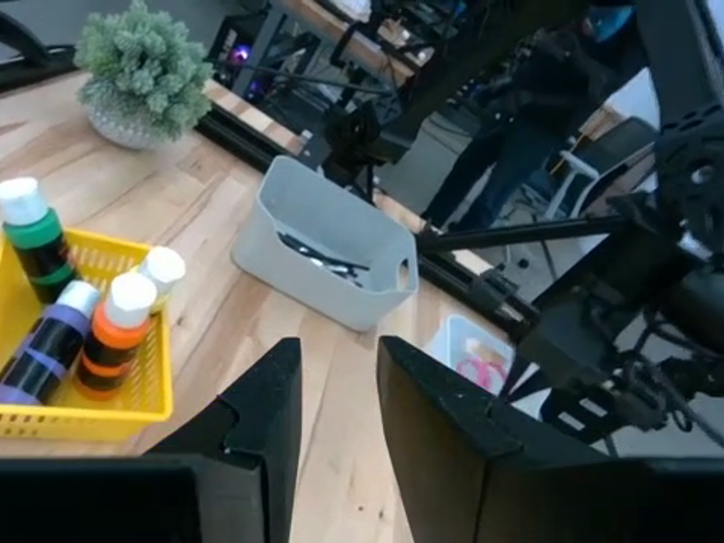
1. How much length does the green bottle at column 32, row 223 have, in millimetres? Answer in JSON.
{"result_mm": 80}
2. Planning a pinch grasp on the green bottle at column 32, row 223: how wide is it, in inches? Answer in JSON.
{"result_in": 1.3}
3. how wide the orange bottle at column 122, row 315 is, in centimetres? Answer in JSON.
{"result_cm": 3.1}
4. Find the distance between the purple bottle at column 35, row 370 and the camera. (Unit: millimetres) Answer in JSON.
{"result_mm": 293}
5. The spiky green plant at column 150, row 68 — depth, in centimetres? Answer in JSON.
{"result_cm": 48.8}
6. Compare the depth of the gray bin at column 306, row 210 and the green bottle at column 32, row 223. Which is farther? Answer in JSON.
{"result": "gray bin"}
